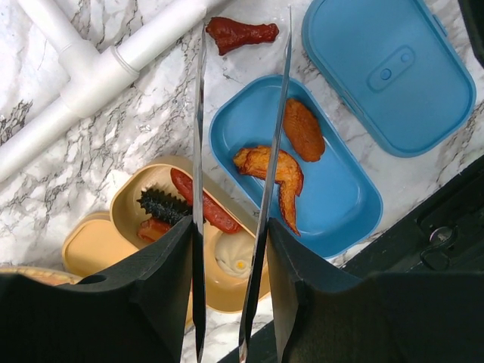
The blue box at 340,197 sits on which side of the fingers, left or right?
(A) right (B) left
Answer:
A
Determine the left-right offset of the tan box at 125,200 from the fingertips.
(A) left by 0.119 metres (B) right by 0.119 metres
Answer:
A
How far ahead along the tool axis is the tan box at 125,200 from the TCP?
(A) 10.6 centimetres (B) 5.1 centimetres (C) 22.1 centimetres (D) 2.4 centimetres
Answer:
A
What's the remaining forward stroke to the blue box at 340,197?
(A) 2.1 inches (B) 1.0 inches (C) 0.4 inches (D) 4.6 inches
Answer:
D
